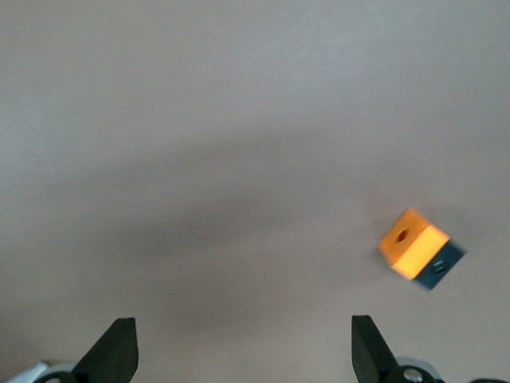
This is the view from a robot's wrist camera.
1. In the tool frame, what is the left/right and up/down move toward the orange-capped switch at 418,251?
You'd move 20.8 centimetres to the right and 5.6 centimetres down.
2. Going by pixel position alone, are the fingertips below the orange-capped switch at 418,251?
Yes.
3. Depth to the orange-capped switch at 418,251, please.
Roughly 47.2 centimetres from the viewpoint.
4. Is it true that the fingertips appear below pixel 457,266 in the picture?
Yes.
